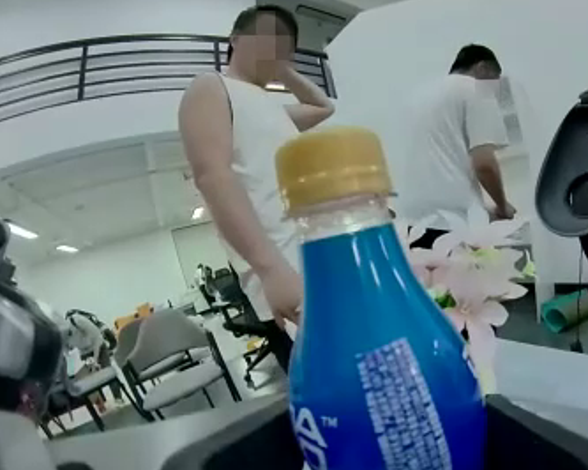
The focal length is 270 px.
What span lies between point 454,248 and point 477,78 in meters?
1.26

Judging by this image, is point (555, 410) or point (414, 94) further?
point (414, 94)

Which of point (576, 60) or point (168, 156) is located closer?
point (576, 60)

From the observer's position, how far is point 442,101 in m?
0.91

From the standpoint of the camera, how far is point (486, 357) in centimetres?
15.2

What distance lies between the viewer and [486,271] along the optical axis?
171mm

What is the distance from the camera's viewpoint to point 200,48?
304.8 cm

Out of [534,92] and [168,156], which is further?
[168,156]

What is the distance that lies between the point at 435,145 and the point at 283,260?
0.81 meters

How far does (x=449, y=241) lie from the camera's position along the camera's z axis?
187mm

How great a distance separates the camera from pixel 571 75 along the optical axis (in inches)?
44.39

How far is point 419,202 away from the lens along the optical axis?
1.03 m

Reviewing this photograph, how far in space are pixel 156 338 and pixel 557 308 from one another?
2611 millimetres

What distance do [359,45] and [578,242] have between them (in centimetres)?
339.0

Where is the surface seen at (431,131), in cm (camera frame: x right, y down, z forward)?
(52.9, -44.0, 95.5)

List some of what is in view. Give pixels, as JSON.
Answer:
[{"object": "blue plastic yellow-capped bottle", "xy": [375, 350]}]

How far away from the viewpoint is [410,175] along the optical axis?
1.07 meters

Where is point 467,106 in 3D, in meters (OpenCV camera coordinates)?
(0.635, -0.534, 0.852)
